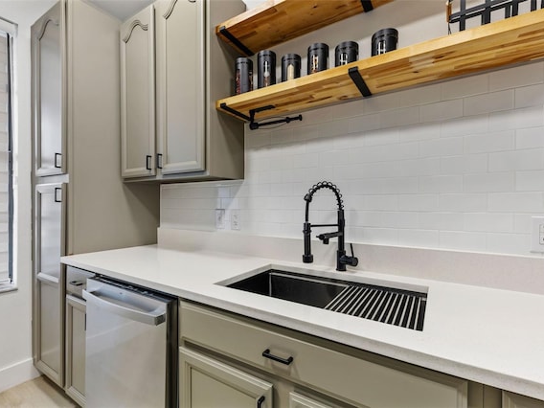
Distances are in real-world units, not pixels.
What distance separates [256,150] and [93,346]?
1374 mm

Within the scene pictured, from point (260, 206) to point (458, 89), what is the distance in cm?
114

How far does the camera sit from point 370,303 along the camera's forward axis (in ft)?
3.47

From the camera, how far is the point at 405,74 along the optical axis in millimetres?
1155

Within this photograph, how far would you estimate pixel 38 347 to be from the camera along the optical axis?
1913mm

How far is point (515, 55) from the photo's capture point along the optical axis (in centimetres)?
102

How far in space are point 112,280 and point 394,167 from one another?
5.00ft

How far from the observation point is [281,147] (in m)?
1.65

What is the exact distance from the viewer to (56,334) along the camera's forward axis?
1.77 meters

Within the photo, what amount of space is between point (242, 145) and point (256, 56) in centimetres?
57

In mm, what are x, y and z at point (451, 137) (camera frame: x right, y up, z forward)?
(775, 288, 1195)

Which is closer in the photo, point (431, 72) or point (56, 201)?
point (431, 72)

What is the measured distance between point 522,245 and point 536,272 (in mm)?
104

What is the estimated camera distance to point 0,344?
73.1 inches

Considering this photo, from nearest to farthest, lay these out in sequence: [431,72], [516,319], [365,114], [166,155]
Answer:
[516,319], [431,72], [365,114], [166,155]

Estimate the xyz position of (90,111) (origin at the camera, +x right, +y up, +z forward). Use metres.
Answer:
(-1.20, 0.61, 1.81)

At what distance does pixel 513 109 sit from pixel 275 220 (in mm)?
1191

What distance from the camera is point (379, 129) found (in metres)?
1.36

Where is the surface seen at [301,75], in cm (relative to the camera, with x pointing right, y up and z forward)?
(16, 73, 156)

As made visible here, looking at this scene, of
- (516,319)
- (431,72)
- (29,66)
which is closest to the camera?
(516,319)

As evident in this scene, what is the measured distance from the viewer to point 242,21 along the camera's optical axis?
4.78 ft

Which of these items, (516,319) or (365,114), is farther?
(365,114)

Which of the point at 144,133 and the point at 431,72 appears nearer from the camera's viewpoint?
the point at 431,72
